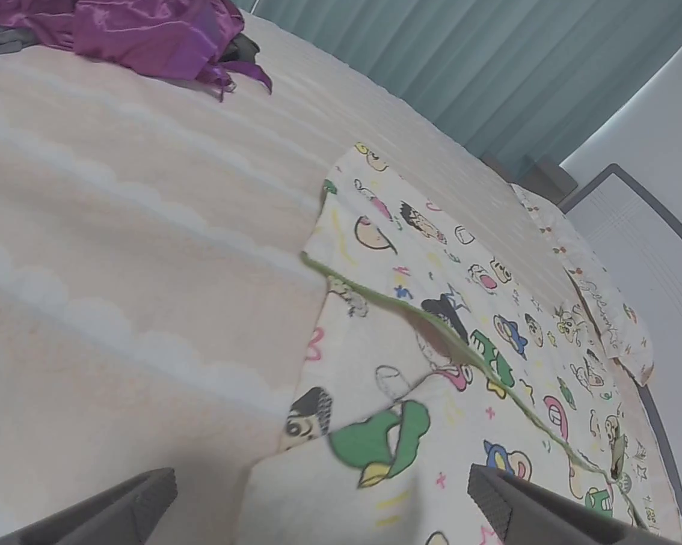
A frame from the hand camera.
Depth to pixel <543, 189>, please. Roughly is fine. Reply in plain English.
I'd say 1442 mm.
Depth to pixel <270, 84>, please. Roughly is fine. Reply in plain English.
I'd say 357 mm.
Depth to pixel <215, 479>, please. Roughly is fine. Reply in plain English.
I'd say 82 mm.
